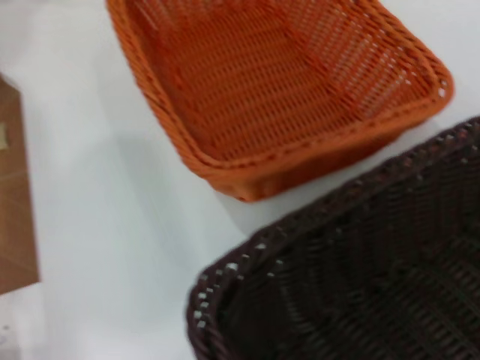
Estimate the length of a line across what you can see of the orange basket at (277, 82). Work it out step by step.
Real size ~ 20.6 cm
Opposite edges: (147, 101), (449, 101)
Apparent size = 449 - 147 = 302 px
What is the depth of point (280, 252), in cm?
25.4
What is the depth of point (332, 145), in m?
0.287
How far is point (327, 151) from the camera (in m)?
0.286
